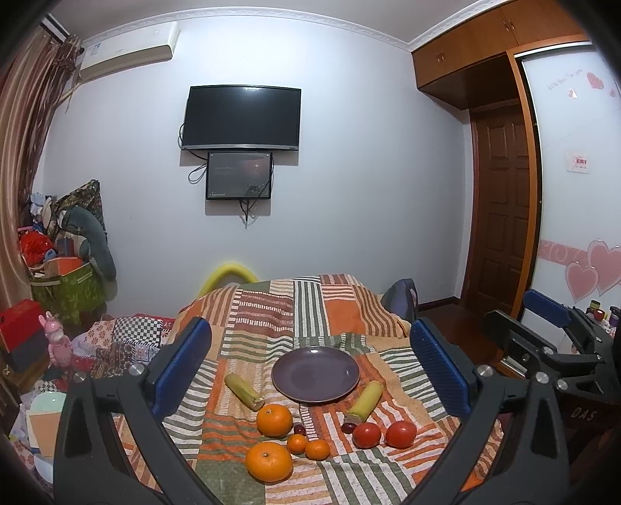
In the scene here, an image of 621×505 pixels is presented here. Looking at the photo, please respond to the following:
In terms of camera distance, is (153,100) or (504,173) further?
(504,173)

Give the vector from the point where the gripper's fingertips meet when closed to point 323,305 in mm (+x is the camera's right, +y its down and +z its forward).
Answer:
(40, 148, 664)

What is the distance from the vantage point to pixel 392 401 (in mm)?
390

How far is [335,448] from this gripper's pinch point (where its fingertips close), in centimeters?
31.8

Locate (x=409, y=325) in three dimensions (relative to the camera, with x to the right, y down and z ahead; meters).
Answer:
(0.342, 0.259, 0.752)

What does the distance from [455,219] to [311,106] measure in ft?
5.391

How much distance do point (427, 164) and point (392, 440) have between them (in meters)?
2.017

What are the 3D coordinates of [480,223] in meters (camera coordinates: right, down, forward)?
(1.608, -0.261, 1.850)

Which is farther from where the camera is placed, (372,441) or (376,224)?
(376,224)

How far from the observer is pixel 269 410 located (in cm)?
33.8

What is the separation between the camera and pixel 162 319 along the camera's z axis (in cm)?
81.5

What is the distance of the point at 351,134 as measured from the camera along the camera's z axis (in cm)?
153.4

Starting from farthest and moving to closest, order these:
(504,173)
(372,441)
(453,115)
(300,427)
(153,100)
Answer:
(453,115) > (504,173) > (153,100) > (300,427) > (372,441)

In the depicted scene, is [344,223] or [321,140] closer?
[321,140]

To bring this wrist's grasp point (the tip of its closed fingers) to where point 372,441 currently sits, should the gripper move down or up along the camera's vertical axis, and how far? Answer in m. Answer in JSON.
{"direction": "down", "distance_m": 0.259}

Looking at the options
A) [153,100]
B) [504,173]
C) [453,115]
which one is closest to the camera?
[153,100]

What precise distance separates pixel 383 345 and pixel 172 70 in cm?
194.4

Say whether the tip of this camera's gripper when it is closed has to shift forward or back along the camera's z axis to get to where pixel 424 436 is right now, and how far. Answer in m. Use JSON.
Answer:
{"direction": "forward", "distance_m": 0.146}

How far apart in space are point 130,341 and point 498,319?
1.044 meters

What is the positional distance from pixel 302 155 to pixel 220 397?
1.423m

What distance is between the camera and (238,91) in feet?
3.936

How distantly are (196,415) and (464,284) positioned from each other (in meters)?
2.473

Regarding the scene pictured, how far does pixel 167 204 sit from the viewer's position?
128.2 centimetres

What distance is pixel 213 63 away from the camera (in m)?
1.153

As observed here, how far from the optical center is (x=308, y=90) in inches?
54.48

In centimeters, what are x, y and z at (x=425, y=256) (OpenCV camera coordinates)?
(101.3, 5.3, 194.1)

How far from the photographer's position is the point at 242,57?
1.196 metres
